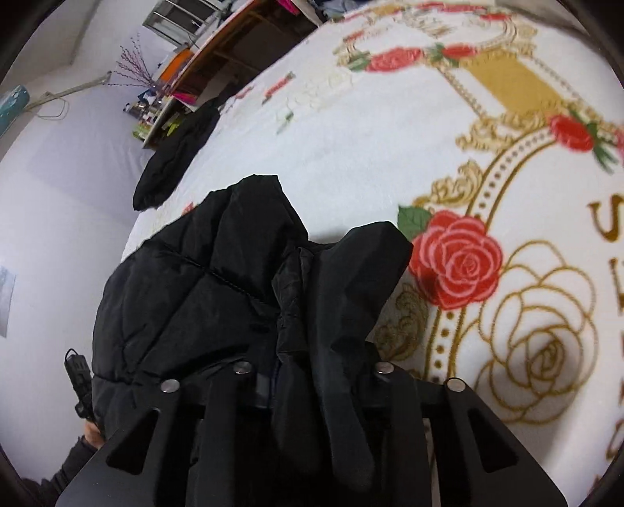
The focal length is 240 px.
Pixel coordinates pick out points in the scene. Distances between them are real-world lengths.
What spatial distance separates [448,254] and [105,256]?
1.681 m

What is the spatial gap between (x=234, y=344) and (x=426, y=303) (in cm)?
12.4

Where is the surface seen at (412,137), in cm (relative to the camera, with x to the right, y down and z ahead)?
(8.9, -10.9, 17.8)

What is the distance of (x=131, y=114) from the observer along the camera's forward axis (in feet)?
4.259

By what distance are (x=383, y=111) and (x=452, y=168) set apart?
0.114m

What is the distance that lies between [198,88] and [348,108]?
1.274 meters

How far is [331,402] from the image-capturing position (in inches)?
2.56

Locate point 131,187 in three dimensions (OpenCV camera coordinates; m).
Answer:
(-1.288, -0.533, 1.309)

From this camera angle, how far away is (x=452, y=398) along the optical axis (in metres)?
0.060

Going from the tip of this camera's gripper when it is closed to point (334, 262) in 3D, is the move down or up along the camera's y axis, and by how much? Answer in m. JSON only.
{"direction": "up", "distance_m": 0.036}

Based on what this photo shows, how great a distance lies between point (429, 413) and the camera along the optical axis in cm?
6.5

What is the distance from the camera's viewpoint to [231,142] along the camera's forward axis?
48.8 centimetres

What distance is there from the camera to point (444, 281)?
0.419ft

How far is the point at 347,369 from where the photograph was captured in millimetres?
78

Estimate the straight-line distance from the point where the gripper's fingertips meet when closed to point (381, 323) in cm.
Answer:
4.6

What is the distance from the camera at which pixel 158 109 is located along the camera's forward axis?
134.1cm

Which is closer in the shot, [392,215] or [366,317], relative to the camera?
[366,317]

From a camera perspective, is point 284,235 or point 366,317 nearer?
point 366,317

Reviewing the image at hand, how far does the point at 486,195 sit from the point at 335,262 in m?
0.115

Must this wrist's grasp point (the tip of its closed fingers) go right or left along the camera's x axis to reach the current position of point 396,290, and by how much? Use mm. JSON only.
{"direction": "right", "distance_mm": 54}

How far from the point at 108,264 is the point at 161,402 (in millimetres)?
1610

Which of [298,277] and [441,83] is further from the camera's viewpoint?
[441,83]

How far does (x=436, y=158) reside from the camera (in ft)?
0.517

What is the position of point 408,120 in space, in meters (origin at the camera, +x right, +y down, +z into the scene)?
(0.093, -0.134, 0.186)

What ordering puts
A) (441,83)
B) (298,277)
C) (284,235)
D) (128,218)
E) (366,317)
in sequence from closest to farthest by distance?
(366,317) < (298,277) < (284,235) < (441,83) < (128,218)

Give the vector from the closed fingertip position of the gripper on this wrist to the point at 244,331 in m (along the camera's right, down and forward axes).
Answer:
(-0.045, 0.010, 0.021)

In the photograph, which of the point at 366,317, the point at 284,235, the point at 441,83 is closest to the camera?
the point at 366,317
